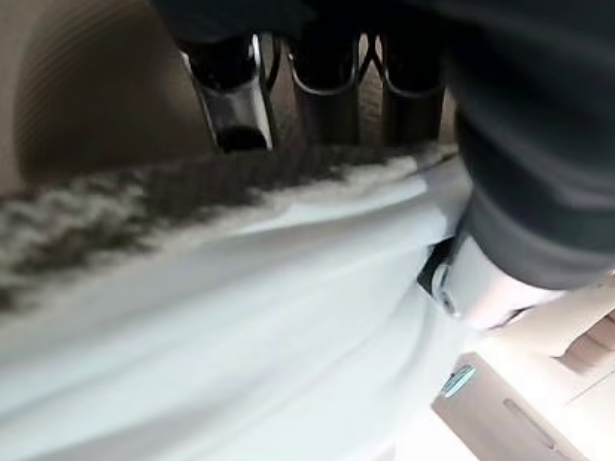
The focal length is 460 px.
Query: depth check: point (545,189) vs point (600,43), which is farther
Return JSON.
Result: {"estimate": "point (545,189)"}
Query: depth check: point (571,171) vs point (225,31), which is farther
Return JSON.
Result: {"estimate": "point (225,31)"}
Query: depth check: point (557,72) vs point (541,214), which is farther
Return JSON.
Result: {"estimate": "point (541,214)"}
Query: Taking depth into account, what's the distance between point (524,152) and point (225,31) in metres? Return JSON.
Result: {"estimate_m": 0.071}
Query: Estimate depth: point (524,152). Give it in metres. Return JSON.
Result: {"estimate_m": 0.095}
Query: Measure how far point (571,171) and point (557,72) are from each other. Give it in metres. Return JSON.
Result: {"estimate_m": 0.023}
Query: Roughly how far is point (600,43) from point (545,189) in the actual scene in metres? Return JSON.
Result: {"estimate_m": 0.040}
